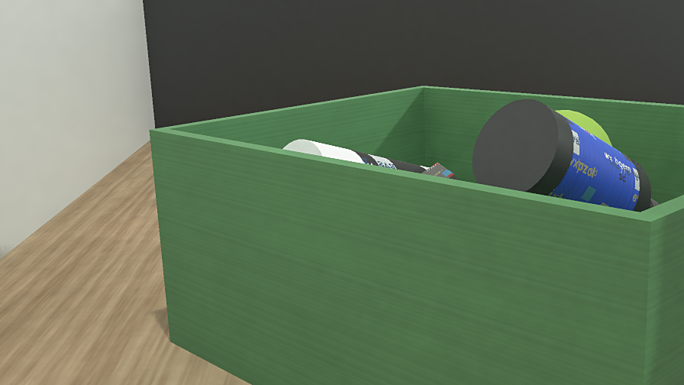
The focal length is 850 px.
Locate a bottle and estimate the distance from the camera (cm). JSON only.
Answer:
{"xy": [556, 160], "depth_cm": 46.1}

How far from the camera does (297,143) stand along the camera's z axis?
1.910ft

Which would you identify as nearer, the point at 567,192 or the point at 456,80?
the point at 567,192

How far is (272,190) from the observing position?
20.83 inches

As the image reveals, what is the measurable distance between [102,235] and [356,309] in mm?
567

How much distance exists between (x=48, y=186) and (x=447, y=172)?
0.693 metres

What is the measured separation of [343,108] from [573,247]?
1.312 feet

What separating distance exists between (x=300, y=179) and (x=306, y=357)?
0.116 metres

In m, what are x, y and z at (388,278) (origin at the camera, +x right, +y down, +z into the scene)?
(0.026, 0.047, 0.464)

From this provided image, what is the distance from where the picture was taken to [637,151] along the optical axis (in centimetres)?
65.7

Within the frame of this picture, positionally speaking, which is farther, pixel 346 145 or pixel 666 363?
pixel 346 145

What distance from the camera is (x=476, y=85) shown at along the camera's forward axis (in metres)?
1.638

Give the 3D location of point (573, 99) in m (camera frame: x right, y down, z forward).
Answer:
(0.189, -0.076, 0.690)

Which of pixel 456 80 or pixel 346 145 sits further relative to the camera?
pixel 456 80

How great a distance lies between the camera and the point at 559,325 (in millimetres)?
384

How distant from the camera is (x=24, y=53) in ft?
3.289

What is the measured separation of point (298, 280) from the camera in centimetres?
52.7

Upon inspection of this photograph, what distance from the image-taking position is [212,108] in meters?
1.649
